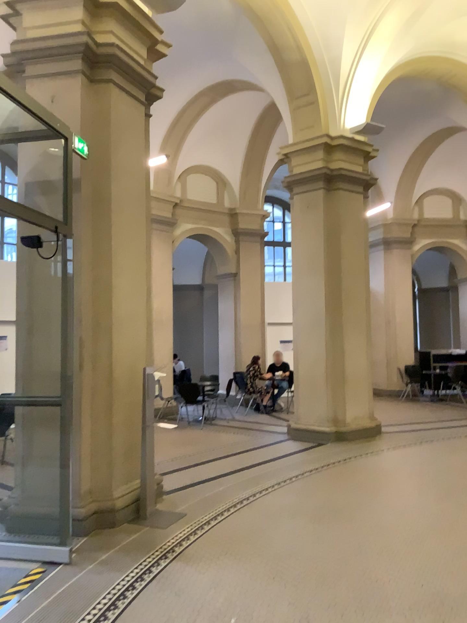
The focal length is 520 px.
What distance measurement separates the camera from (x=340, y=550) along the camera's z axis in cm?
384

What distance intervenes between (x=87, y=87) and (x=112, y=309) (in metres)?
1.99

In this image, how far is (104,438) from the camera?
4652 millimetres

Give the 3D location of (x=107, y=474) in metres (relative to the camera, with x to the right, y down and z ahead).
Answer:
(-1.13, 1.46, 4.61)

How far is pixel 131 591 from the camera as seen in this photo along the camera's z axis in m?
3.29

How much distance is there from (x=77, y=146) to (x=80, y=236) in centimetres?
76

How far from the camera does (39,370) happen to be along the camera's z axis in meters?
4.50

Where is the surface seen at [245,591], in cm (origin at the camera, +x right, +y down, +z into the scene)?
(7, 177, 326)

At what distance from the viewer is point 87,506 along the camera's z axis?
173 inches

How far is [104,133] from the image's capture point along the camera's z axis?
4836mm

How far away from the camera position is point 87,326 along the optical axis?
459cm

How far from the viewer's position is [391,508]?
15.3ft

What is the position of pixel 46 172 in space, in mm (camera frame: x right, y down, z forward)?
(-1645, -1195, 4539)

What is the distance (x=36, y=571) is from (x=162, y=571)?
0.88m

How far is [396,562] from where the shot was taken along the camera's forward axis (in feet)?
12.0

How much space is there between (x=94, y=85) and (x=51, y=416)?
2974mm

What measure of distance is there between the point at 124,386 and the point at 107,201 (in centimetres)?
172
